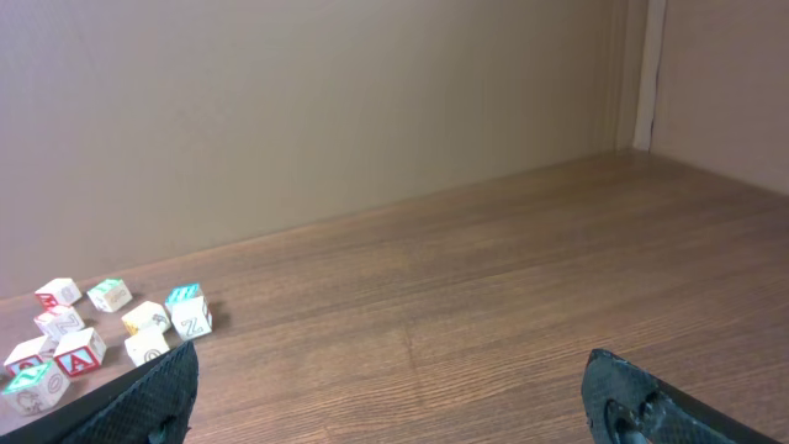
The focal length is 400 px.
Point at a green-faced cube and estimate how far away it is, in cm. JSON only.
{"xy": [111, 295], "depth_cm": 49.3}
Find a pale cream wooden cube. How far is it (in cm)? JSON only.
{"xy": [58, 321], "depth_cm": 45.1}
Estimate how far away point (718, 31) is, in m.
0.559
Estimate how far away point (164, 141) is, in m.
0.545
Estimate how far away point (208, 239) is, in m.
0.612
